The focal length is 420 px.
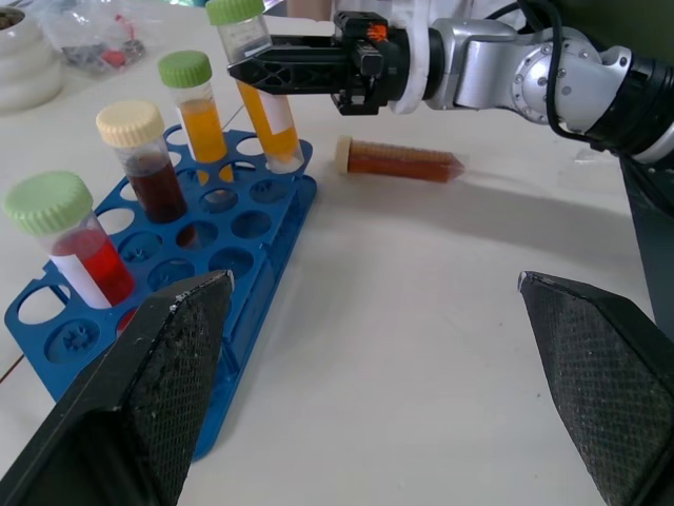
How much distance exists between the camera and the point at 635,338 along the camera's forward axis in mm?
65

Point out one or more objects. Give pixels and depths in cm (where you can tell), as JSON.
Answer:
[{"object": "dark red-brown tube", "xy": [400, 160], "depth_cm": 36.6}, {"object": "green cap", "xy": [234, 11]}]

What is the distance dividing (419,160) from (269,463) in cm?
26.4

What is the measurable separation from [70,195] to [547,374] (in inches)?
8.11

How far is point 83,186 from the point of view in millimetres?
203

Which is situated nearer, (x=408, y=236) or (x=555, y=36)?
(x=555, y=36)

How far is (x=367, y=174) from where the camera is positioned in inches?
15.22

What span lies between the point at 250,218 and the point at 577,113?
9.01 inches

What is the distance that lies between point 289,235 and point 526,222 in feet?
0.64

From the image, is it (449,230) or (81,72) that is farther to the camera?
(81,72)

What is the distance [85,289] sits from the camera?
226 millimetres

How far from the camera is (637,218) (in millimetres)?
352

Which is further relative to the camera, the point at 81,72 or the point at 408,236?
the point at 81,72

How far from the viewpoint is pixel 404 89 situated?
27.3 centimetres

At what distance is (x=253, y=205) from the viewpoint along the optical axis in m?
0.29

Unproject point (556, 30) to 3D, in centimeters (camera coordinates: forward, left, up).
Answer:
(25.3, -13.4, 13.7)

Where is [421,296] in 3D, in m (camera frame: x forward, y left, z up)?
(0.294, -0.060, -0.030)

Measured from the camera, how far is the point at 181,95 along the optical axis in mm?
284
